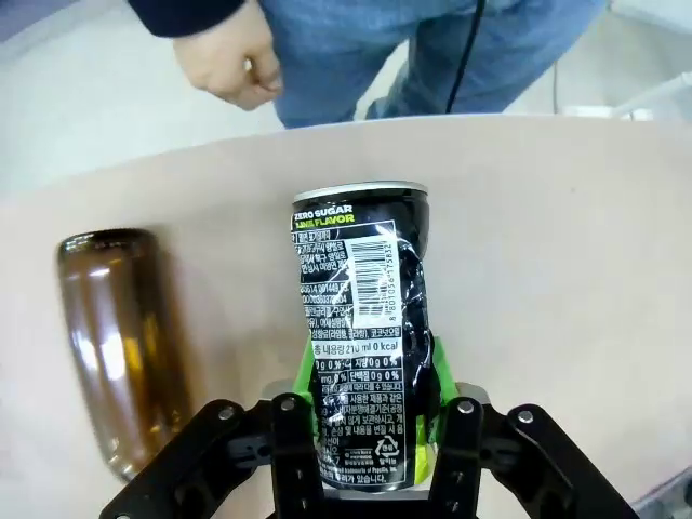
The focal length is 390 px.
Tell me which of the spot at pixel <401, 319> and the spot at pixel <295, 157> sits nearer to the lens.
=> the spot at pixel <401, 319>
Distance of the black-and-silver can seen at <367, 314> from the lens?
=> 12.9 centimeters
The spot at pixel <366, 320> nearer to the lens than the spot at pixel <465, 154>?
=> yes
How far into the scene is the spot at pixel <221, 110>, counting from the camera?
=> 97.2 centimeters
What's the camera depth reading for the spot at pixel <484, 131>?
=> 19.7 centimeters
What is the distance between the camera and the spot at pixel <378, 163>?
=> 19.4 centimeters
What's the distance between the black-and-silver can seen at <367, 314> and the spot at pixel <465, 154>?
=> 11.6 centimeters
